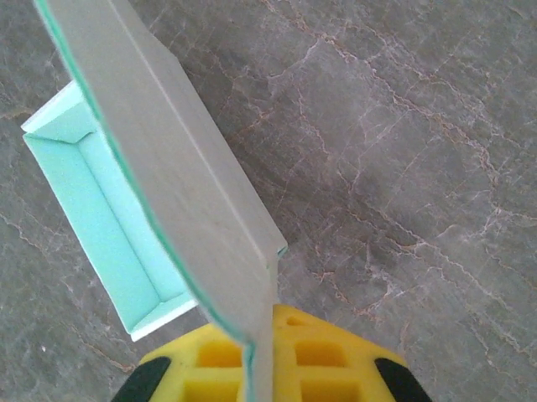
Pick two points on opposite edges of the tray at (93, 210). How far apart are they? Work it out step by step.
Actual size ≈ 15.1 cm
Edges: (45, 105), (165, 323)
Size in the image = √((165 - 45)² + (323 - 105)²) = 249 px
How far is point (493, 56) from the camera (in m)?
0.183
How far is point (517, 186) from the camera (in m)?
0.181
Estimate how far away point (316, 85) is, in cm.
20.6
